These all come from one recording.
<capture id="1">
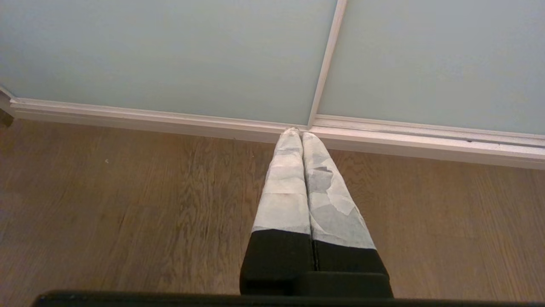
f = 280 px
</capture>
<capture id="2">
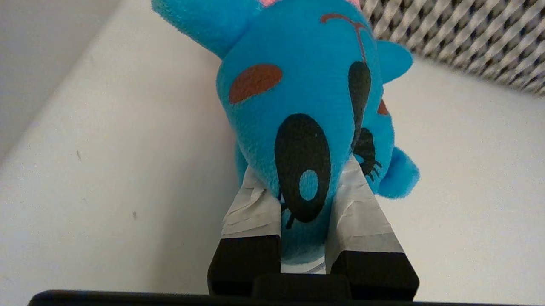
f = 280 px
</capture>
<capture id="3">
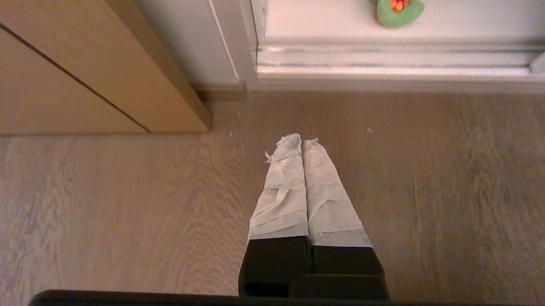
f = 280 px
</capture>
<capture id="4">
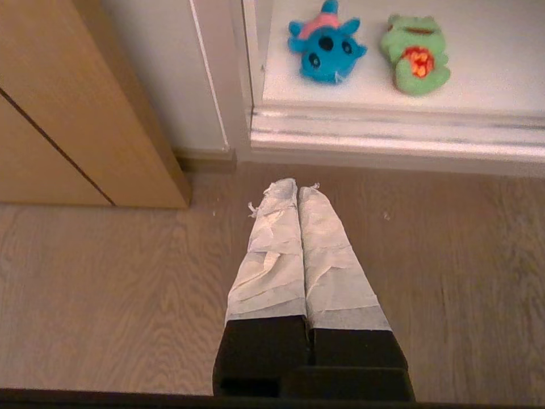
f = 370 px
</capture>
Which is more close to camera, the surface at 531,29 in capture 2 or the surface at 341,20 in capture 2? surface at 341,20 in capture 2
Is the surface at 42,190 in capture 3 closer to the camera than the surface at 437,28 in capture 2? No
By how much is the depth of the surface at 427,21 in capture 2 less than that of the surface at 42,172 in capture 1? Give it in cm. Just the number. 38.0
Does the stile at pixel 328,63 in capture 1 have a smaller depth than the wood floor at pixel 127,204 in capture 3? Yes
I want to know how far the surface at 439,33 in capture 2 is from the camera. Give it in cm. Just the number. 34.5
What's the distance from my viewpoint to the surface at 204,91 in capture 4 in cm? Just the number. 58.8
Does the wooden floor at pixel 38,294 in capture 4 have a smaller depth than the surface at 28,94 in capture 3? No
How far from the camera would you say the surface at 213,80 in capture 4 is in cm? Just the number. 57.1
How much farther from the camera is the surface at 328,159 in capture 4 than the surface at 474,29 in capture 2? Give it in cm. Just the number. 43.0
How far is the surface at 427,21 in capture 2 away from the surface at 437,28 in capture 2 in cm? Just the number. 1.6
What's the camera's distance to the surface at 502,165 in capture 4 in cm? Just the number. 74.3
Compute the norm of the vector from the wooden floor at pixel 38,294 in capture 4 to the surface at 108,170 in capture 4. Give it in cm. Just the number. 30.0
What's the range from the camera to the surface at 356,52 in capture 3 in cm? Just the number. 65.9
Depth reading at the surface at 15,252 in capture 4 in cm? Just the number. 71.0
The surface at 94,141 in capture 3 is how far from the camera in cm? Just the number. 70.6
